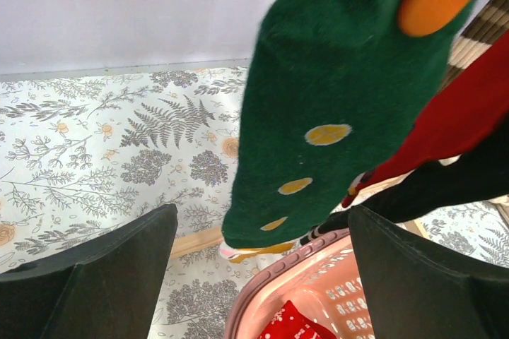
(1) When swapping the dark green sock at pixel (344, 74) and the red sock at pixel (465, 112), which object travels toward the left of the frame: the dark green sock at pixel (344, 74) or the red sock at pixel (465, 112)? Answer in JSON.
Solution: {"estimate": "the red sock"}
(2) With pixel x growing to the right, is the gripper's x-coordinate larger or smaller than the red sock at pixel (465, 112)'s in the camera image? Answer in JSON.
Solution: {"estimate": "smaller"}
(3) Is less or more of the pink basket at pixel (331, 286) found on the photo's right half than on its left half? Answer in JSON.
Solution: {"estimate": "more"}
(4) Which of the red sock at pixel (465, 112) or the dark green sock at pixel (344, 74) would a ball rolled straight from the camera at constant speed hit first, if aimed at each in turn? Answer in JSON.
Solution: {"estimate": "the dark green sock"}
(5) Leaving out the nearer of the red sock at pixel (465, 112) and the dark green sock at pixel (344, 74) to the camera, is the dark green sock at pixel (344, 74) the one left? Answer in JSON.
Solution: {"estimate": "no"}
